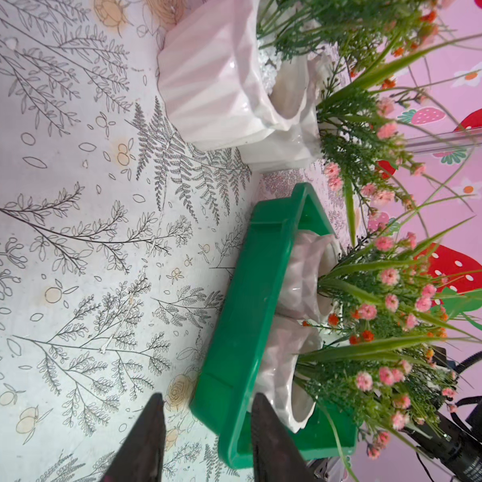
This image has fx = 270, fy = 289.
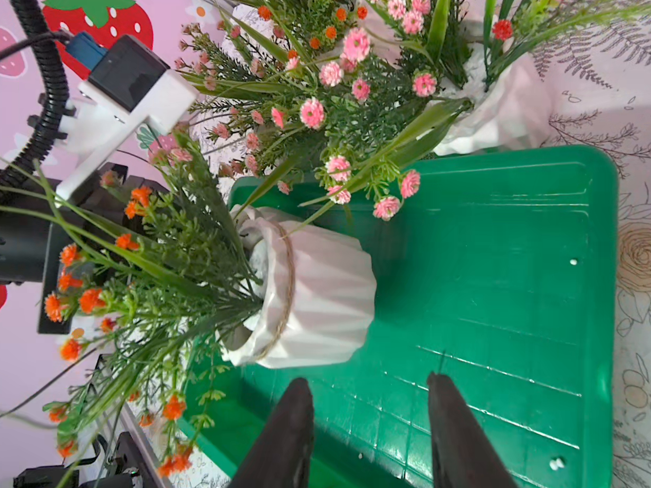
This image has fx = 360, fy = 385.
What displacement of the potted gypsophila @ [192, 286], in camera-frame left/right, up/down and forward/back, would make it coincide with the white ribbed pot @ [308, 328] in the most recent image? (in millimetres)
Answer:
right: 52, then down: 28, then forward: 27
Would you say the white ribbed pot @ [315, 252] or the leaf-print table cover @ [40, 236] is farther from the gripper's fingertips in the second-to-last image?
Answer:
white ribbed pot
